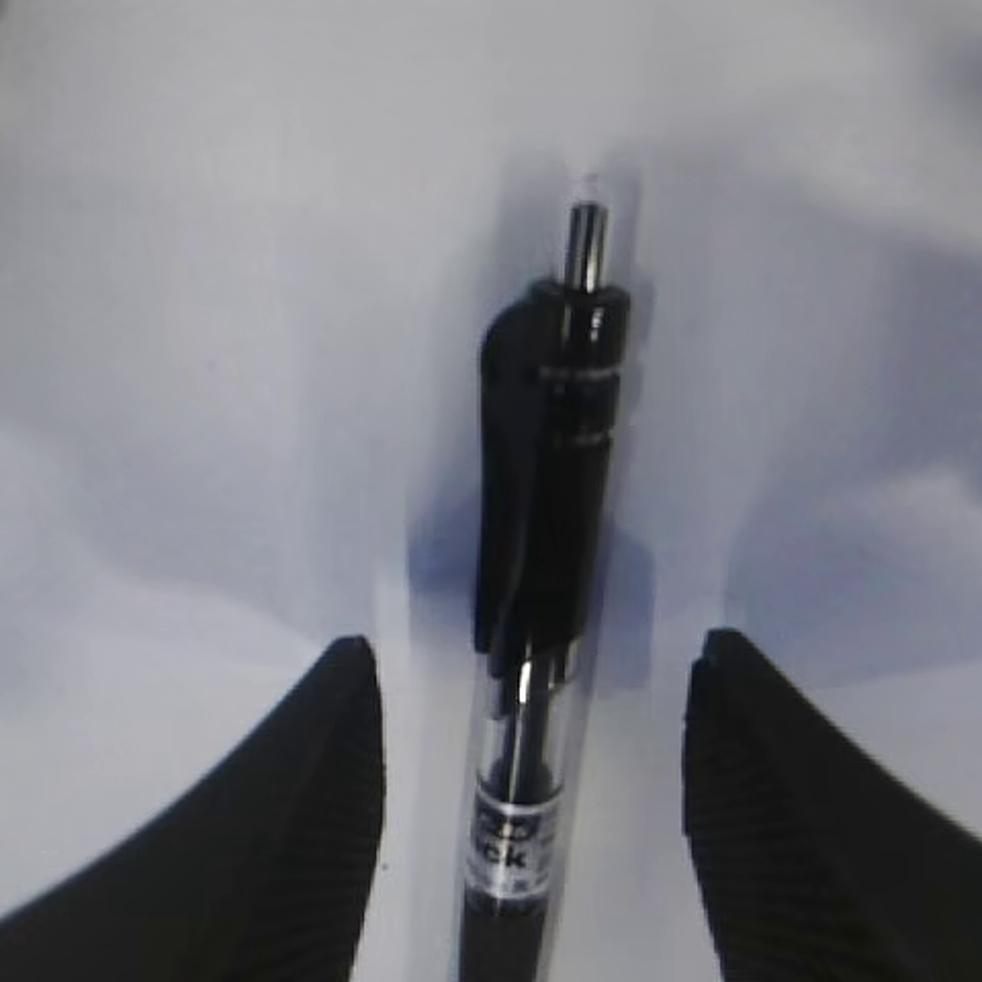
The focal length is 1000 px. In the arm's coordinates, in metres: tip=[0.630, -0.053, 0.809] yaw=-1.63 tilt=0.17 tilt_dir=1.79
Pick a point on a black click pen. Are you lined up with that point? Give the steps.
Black click pen: pixel (553, 352)
Spot straight below the gripper: (527, 661)
Gap right in the picture ≈ 0.002 m
Gap up in the picture ≈ 0.039 m
Picture right, in the arm's axes = (cos(yaw), sin(yaw)) = (cos(-1.63), sin(-1.63)) = (-0.059, -0.998)
Picture up, in the arm's axes = (-sin(yaw), cos(yaw)) = (0.998, -0.059)
Move = gap right · picture right + gap up · picture up = 0.002 · (-0.059, -0.998) + 0.039 · (0.998, -0.059) = (0.039, -0.004) m
Goal = tip + move = (0.630, -0.053) + (0.039, -0.004) = (0.669, -0.057) m
Length of the move = √(0.039² + (-0.004)²) = 0.039 m
Lined up (within 0.02 m)? 0.039 ≥ 0.02, so no
